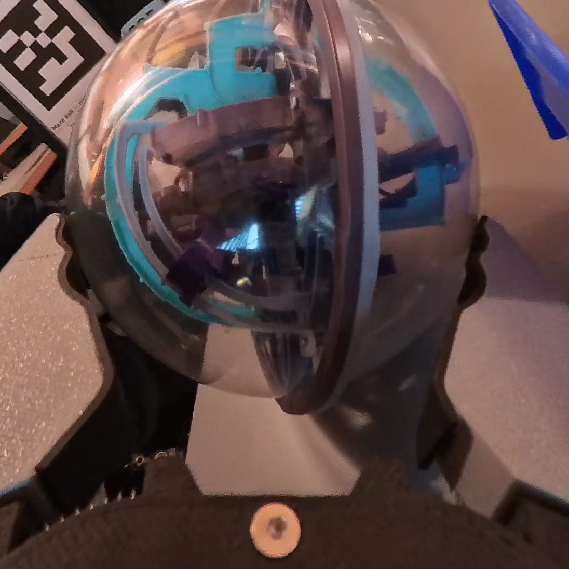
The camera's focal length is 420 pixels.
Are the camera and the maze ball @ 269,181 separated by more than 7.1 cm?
yep
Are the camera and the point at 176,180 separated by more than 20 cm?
nope
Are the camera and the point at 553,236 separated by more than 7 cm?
yep
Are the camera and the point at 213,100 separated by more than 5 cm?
yep
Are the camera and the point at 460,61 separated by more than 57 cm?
nope
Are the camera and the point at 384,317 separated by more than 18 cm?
nope
